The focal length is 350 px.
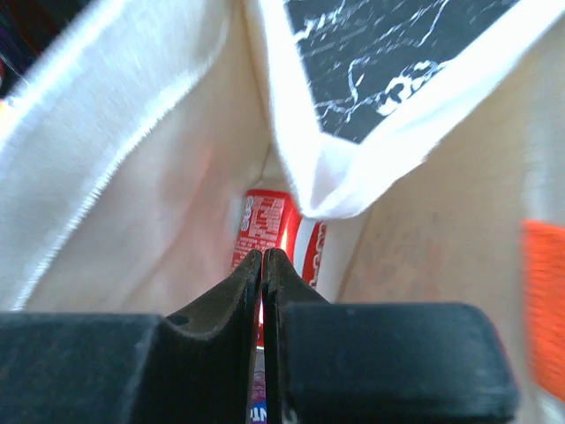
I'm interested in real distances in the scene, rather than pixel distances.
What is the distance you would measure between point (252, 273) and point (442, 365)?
0.084m

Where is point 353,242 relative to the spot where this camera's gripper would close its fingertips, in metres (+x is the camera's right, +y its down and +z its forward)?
(0.066, 0.006, 0.137)

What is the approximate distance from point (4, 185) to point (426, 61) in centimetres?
34.6

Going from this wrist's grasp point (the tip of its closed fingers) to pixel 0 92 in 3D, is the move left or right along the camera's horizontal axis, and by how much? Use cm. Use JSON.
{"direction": "left", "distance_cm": 23.0}

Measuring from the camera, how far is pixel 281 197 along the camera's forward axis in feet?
0.771

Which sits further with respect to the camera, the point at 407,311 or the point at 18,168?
the point at 18,168

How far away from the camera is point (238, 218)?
250 millimetres

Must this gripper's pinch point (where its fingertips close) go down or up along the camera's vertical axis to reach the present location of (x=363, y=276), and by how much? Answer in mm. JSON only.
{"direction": "down", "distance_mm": 30}

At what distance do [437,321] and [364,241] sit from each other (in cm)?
24.8

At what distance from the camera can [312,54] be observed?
31.4 cm

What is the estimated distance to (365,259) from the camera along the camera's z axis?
0.267 metres

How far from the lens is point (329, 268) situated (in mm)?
289

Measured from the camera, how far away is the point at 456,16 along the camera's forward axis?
1.073 feet

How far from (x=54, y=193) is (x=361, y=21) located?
324 millimetres

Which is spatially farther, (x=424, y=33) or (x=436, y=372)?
(x=424, y=33)

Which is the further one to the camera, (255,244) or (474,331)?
(255,244)

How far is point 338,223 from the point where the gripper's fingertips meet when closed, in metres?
0.150

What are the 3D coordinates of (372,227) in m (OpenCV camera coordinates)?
(0.069, 0.009, 0.269)

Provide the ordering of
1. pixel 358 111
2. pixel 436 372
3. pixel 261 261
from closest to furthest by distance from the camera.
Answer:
pixel 436 372 → pixel 261 261 → pixel 358 111

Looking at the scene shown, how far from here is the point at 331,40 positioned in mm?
316

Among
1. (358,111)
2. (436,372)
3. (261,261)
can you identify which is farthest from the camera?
(358,111)

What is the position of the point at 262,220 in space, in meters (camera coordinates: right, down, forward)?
(-0.014, 0.003, 0.237)

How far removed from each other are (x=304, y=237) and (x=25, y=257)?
17.6 cm

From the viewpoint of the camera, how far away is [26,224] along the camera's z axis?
0.074 m

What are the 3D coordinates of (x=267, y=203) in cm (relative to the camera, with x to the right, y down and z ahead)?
(-1.1, -0.8, 23.8)

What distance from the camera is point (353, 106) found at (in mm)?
313
